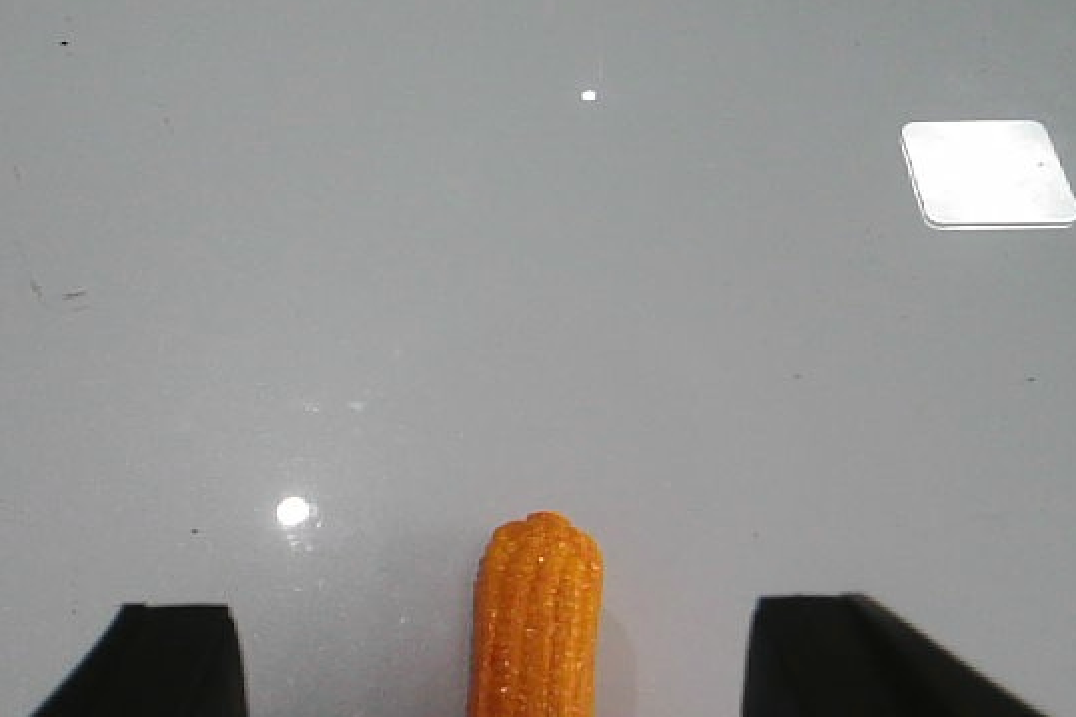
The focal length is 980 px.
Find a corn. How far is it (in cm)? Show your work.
Pixel: (540, 585)
Edge pixels: (467, 707), (591, 715)
Size in pixels = √((591 − 467)² + (715 − 707)²) = 124 px
Actual size ≈ 4.1 cm
Depth = focal length × actual size / size in pixels = 980 × 4.1 / 124 = 32.4 cm
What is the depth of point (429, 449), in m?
0.432
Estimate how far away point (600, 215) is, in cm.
51.2
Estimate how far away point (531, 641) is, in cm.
33.4
